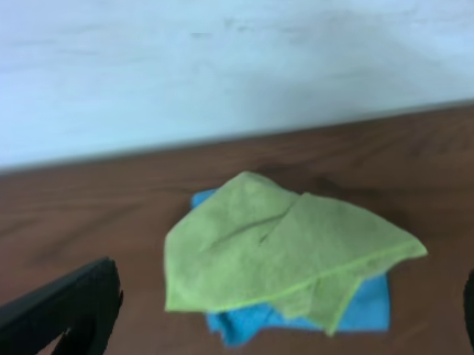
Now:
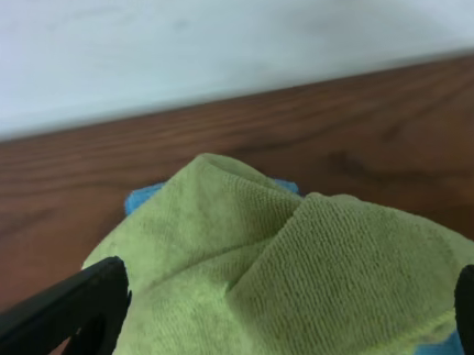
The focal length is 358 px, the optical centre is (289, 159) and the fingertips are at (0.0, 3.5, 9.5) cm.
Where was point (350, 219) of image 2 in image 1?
[323, 208]
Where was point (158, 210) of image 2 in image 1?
[216, 203]
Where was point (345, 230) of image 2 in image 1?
[321, 213]
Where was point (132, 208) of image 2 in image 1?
[197, 203]
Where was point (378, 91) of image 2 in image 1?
[350, 136]
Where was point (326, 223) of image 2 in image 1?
[311, 210]
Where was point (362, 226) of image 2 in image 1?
[329, 212]
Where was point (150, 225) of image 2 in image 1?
[210, 212]
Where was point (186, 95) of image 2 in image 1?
[225, 133]
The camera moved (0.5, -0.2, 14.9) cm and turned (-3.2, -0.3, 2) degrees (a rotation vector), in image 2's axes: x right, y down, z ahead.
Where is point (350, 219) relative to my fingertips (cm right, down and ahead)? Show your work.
Match in image 1: (323, 208)
Lens distortion: small
Without the rotation = (323, 208) rotated by (3.2, 0.3, -2) degrees = (326, 187)
Disparity in y = 187 − 219 = -32 px
Pixels from centre = 187 − 159 = 28 px
Depth = (focal length × move down − pixels from centre × move ahead) ÷ disparity = (358 × (-0.2) − 28 × 14.9) ÷ (-32) = (-71.6 − 417.2) ÷ (-32) = -488.8 ÷ (-32) = 15.3 cm
Right of the camera = (x − centre x) × depth ÷ focal length = (350 − 289) × 15.3 ÷ 358 = 2.6 cm
Down from the camera = (y − centre y) × depth ÷ focal length = (219 − 159) × 15.3 ÷ 358 = 2.6 cm
Offset = (right, down, depth) − fingertips = (2.6, 2.6, 15.3) − (0.0, 3.5, 9.5) = (2.6, -0.9, 5.8) cm
Would closing now pinch that exact spot? no
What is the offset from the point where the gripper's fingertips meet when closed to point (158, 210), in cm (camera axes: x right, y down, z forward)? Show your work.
Match in image 1: (216, 203)
Lens distortion: small
Without the rotation = (216, 203) rotated by (3.2, 0.3, -2) degrees = (220, 185)
Disparity in x = 220 − 158 = 62 px
Pixels from centre = 220 − 289 = -69 px
Depth = (focal length × move right − pixels from centre × move ahead) ÷ disparity = (358 × 0.5 − (-69) × 14.9) ÷ 62 = (179 − (-1028.1)) ÷ 62 = 1207.1 ÷ 62 = 19.5 cm
Right of the camera = (x − centre x) × depth ÷ focal length = (158 − 289) × 19.5 ÷ 358 = -7.1 cm
Down from the camera = (y − centre y) × depth ÷ focal length = (210 − 159) × 19.5 ÷ 358 = 2.8 cm
Offset = (right, down, depth) − fingertips = (-7.1, 2.8, 19.5) − (0.0, 3.5, 9.5) = (-7.1, -0.7, 10.0) cm
Would closing now pinch that exact spot? no
